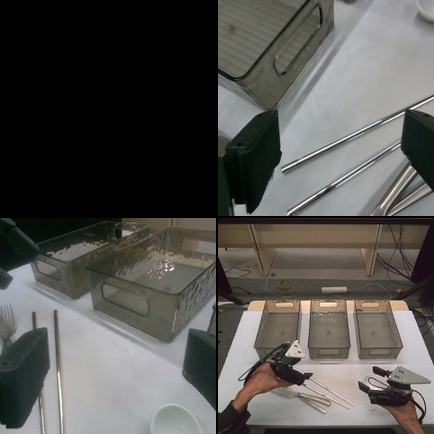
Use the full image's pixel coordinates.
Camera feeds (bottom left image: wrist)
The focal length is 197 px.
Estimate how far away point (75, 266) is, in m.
0.343
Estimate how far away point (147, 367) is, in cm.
23.8
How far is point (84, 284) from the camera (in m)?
0.379
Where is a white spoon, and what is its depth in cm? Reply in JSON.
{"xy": [174, 421], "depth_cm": 17.1}
